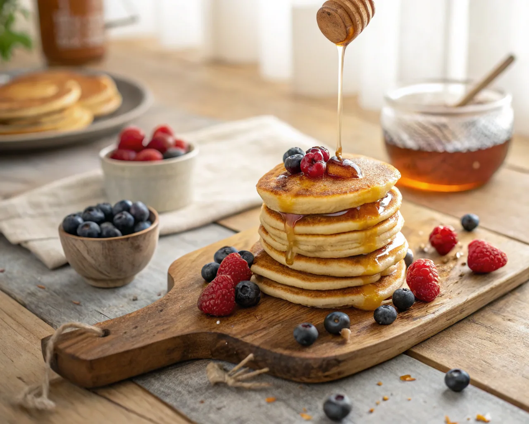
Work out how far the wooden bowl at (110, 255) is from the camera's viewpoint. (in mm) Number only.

646

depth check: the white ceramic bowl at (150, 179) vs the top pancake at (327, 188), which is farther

white ceramic bowl

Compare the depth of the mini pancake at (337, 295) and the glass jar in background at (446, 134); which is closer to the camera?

mini pancake

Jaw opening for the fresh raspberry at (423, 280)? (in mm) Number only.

20

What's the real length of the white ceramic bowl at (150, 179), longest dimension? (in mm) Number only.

68

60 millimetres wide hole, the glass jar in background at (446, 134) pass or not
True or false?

false

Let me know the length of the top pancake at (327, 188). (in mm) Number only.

84

